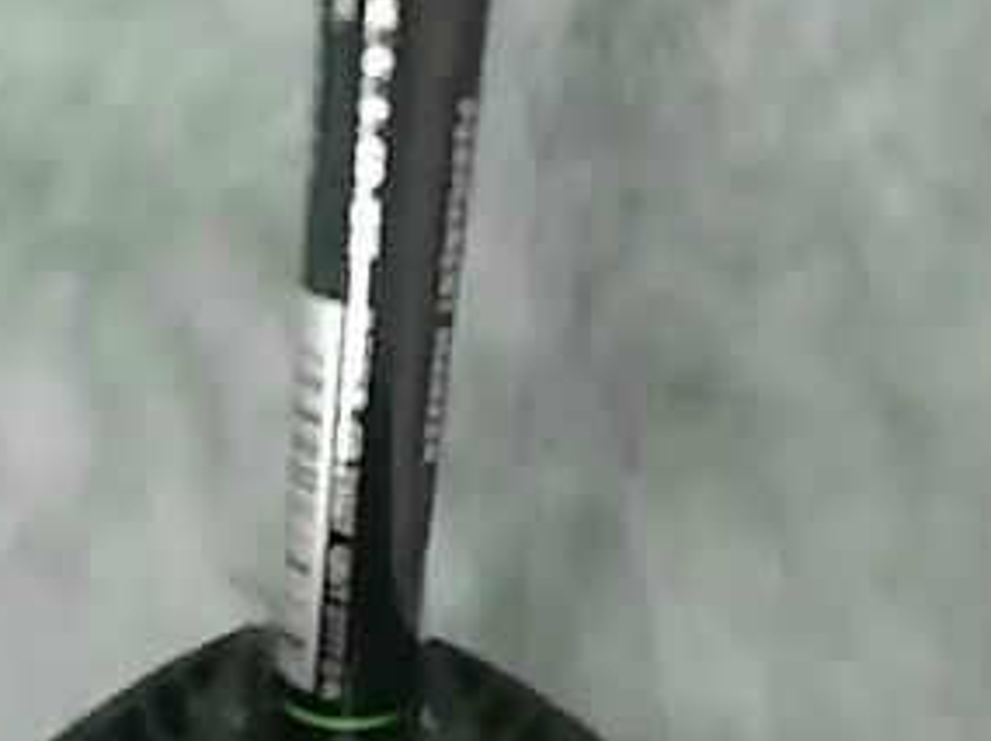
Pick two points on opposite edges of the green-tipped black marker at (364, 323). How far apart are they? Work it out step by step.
True span ~ 1.1 cm
Edge pixels: (299, 317), (451, 333)
Span in pixels = sqrt((451 - 299)**2 + (333 - 317)**2) = 153 px
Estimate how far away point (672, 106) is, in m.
0.134
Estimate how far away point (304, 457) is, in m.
0.114
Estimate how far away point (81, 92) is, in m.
0.134
